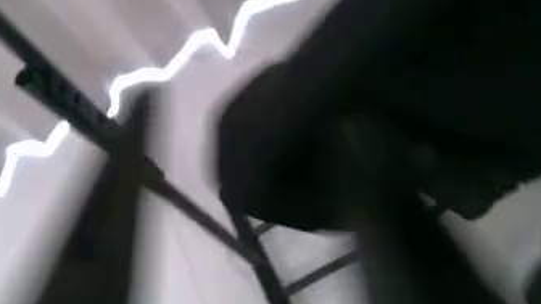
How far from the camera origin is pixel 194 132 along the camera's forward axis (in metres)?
1.312

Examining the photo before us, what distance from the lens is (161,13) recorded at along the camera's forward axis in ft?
4.076

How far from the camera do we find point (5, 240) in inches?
51.27

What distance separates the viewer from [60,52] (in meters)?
1.191

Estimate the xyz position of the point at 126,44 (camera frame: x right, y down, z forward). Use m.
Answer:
(-0.363, -0.271, 1.262)

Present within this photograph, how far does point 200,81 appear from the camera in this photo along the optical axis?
4.491 feet

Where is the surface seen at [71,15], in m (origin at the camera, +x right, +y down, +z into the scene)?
(-0.461, -0.317, 1.142)

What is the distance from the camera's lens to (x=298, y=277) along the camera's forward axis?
43.09 inches

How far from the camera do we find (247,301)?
1.101 meters

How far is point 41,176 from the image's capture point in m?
1.361

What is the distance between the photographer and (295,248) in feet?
3.687
